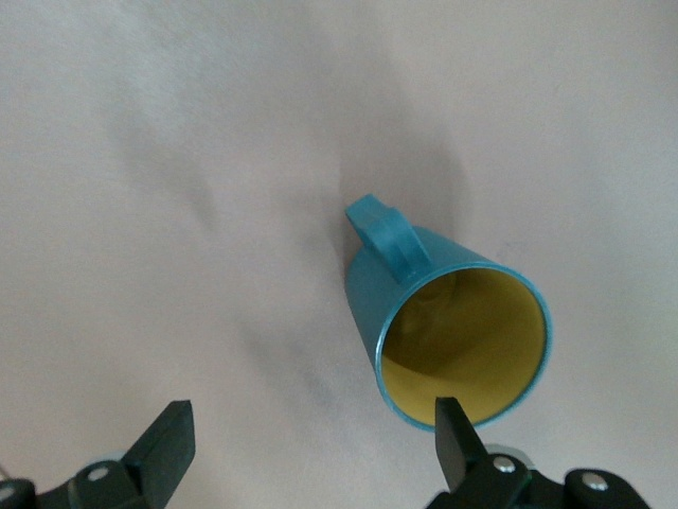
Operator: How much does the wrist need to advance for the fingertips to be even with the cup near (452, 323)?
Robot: roughly 0.083 metres
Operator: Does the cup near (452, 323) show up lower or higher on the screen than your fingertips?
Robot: higher
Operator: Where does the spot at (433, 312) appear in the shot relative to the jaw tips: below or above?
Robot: above
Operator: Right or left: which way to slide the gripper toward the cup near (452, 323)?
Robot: right
